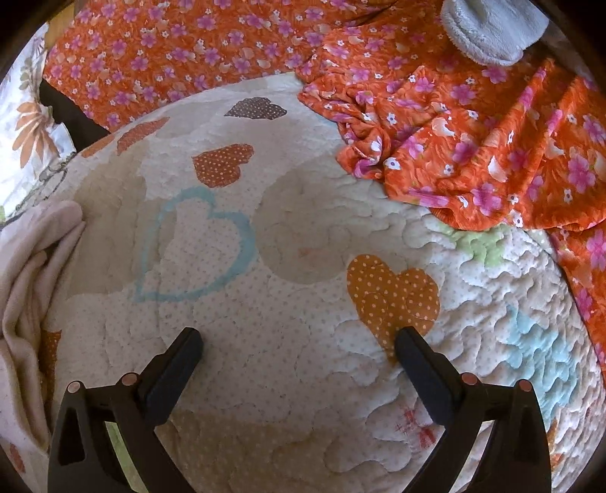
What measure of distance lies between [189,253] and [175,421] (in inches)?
3.93

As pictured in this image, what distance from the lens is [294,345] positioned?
4.19 inches

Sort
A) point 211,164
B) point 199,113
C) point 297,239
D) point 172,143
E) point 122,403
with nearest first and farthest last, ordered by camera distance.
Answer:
1. point 122,403
2. point 297,239
3. point 211,164
4. point 172,143
5. point 199,113

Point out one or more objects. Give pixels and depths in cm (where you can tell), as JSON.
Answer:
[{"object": "quilt", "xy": [303, 379], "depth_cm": 9.7}, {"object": "orange dotted heart", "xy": [394, 292], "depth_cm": 12.0}, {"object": "flowered pillow", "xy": [27, 125]}, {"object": "orange floral cloth", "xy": [473, 144], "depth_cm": 14.0}, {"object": "cream garment", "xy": [34, 261]}]

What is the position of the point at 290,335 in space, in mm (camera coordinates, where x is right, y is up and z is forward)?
(-4, -36, 109)

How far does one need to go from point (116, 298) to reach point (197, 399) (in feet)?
0.288

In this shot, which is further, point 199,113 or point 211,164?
point 199,113

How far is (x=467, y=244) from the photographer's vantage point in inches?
5.18

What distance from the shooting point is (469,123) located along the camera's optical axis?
14.3 centimetres

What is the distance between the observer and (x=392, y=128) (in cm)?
18.7

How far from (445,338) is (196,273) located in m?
0.146

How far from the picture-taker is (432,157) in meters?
0.159

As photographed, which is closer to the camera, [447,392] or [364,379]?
[447,392]

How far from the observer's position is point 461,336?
0.330 feet

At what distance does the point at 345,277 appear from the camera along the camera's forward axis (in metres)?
0.126

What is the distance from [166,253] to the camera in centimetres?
13.7

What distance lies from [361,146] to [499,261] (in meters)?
0.143

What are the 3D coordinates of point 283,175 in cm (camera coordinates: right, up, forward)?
(-1.3, 6.7, 17.4)
